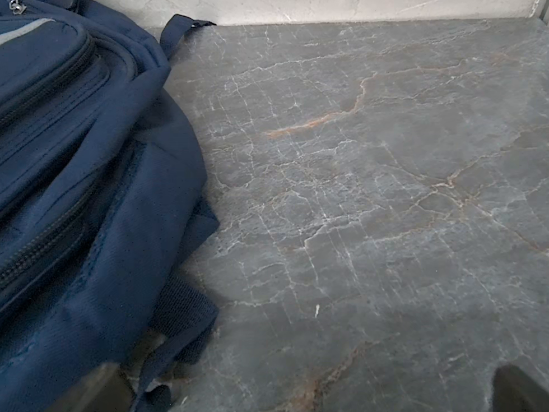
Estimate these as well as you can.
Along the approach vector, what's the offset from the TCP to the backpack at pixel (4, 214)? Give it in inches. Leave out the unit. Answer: 3.0
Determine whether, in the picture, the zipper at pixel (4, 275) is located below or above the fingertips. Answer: above
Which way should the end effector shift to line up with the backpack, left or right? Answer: left
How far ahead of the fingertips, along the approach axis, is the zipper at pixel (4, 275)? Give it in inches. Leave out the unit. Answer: 1.9
